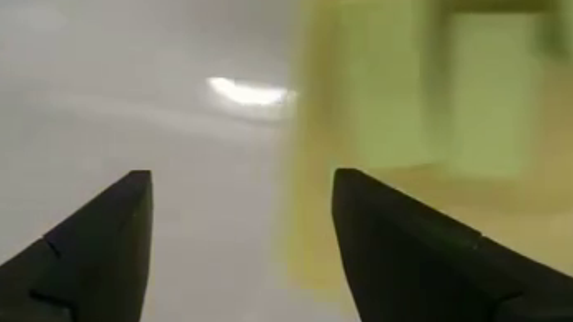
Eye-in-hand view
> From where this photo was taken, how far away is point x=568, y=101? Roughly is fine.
0.22 metres.
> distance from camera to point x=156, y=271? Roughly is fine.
0.26 metres.
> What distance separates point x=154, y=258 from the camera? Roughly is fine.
0.25 metres.
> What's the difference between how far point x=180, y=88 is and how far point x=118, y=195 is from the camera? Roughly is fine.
0.14 metres.
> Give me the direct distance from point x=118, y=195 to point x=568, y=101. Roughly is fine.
0.19 metres.
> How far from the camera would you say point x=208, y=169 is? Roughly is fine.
0.24 metres.
